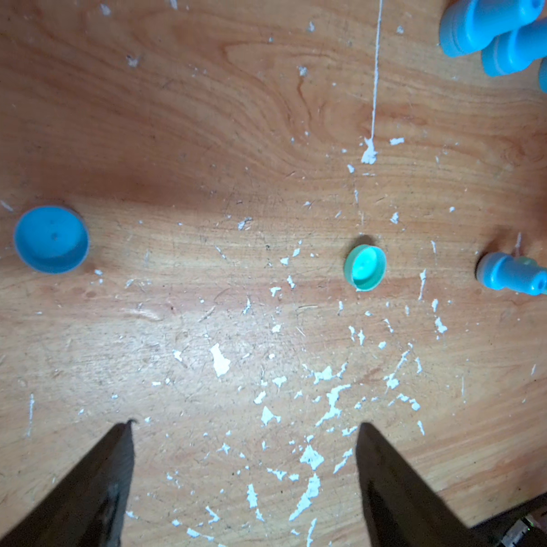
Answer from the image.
The green cap @ <364, 267> is located 135 mm from the end effector's fingertips.
